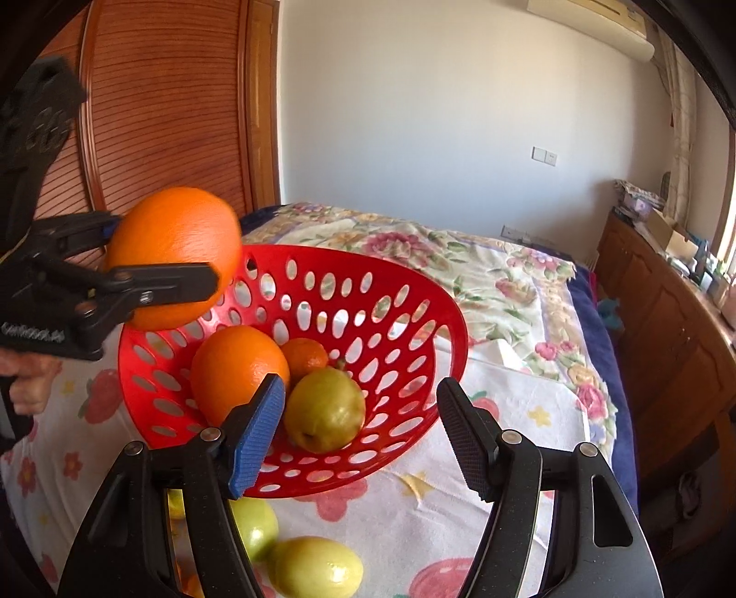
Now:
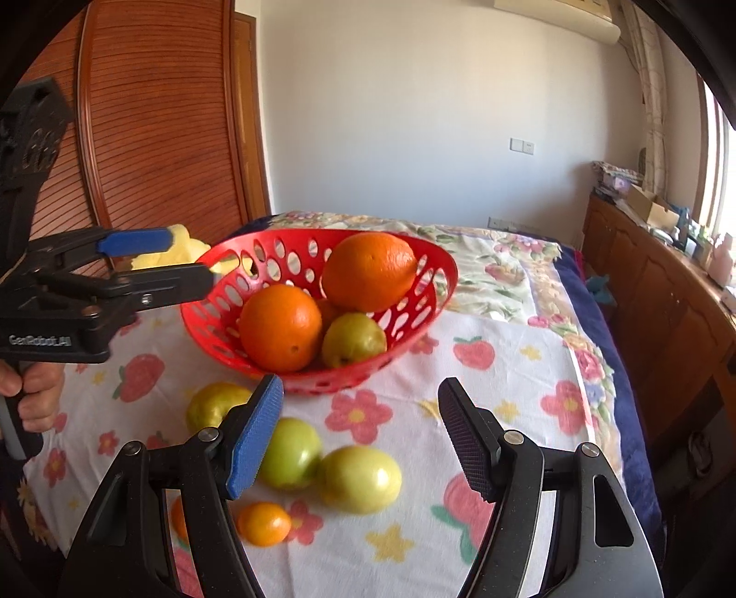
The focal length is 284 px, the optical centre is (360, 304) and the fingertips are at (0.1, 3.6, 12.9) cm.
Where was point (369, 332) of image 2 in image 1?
[341, 402]
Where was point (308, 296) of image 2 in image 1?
[277, 338]
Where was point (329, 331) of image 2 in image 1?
[294, 392]
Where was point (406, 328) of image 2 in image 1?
[393, 392]
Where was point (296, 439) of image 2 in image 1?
[250, 516]
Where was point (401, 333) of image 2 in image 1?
[386, 398]
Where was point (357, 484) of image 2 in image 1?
[307, 584]
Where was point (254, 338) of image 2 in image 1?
[206, 387]
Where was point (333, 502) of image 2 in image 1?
[283, 590]
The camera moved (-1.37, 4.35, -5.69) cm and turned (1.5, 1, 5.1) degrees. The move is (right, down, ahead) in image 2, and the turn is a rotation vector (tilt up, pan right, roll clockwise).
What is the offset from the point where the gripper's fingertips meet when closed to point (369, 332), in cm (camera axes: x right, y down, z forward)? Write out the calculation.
In image 1: (341, 402)
Lens distortion: small
Corrected for the turn = (341, 402) rotated by (-1.5, -1, -5.1) degrees = (345, 412)
Shift in y = 412 - 332 = 80 px
Pixels from centre = 412 - 304 = 108 px
Depth = (focal length * move down - pixels from centre * move ahead) / shift = (284 * 4.35 - 108 * (-5.69)) / 80 = (1235.4 - (-614.52)) / 80 = 1849.92 / 80 = 23.1 cm
Right of the camera = (x - centre x) * depth / focal length = (369 - 360) * 23.1 / 284 = 0.7 cm
Down from the camera = (y - centre y) * depth / focal length = (332 - 304) * 23.1 / 284 = 2.3 cm
Offset = (right, down, depth) - fingertips = (0.7, 2.3, 23.1) - (0.1, 3.6, 12.9) = (0.6, -1.3, 10.2) cm
Between the fingers? no
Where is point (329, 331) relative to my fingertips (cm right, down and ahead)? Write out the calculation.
In image 1: (294, 392)
Lens distortion: small
Corrected for the turn = (294, 392) rotated by (-1.5, -1, -5.1) degrees = (297, 406)
Shift in y = 406 - 331 = 75 px
Pixels from centre = 406 - 304 = 102 px
Depth = (focal length * move down - pixels from centre * move ahead) / shift = (284 * 4.35 - 102 * (-5.69)) / 75 = (1235.4 - (-580.38)) / 75 = 1815.78 / 75 = 24.2 cm
Right of the camera = (x - centre x) * depth / focal length = (329 - 360) * 24.2 / 284 = -2.6 cm
Down from the camera = (y - centre y) * depth / focal length = (331 - 304) * 24.2 / 284 = 2.3 cm
Offset = (right, down, depth) - fingertips = (-2.6, 2.3, 24.2) - (0.1, 3.6, 12.9) = (-2.7, -1.3, 11.3) cm
Between the fingers? no
